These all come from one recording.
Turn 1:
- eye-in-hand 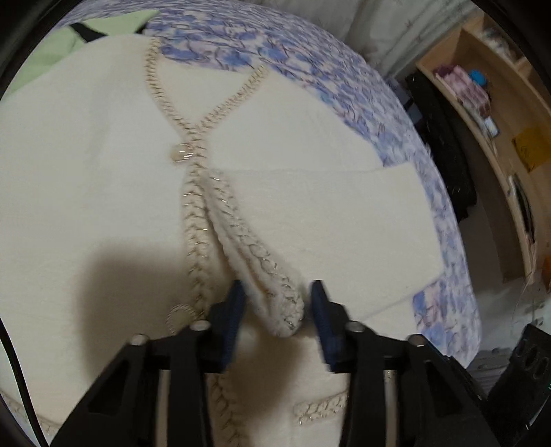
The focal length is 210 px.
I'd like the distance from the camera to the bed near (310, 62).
38.0 cm
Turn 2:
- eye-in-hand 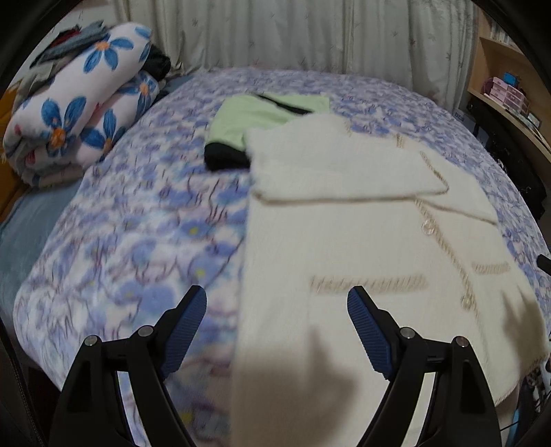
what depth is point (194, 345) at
17.9 cm
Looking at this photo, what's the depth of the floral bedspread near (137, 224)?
28.8 cm
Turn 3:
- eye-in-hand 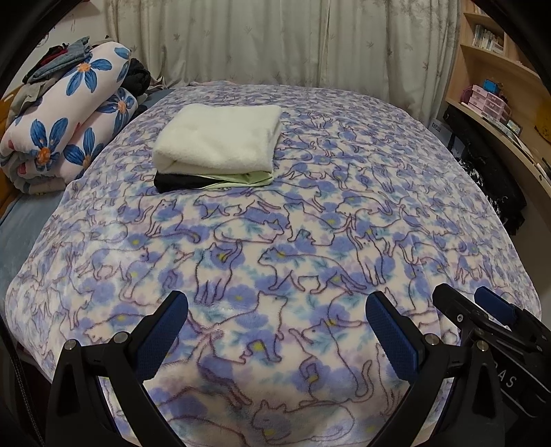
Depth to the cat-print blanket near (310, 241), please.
35.0 cm
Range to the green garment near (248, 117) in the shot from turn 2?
43.1 cm
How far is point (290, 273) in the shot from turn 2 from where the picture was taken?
22.7 cm
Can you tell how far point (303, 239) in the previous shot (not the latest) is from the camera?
25.8 cm
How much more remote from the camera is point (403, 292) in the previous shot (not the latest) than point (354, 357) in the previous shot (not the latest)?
4.1 cm
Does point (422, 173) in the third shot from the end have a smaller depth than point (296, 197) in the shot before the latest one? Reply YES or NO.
NO
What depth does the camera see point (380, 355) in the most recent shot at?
21.6 cm
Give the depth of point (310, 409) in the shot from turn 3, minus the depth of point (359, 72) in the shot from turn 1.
-36.7 cm
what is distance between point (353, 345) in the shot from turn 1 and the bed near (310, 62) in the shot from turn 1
55.0 cm
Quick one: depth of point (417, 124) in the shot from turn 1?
82.0 cm
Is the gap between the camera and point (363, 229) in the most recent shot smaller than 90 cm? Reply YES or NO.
YES
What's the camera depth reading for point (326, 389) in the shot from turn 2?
14.5 cm
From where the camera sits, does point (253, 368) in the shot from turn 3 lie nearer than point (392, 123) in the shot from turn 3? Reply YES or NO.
YES
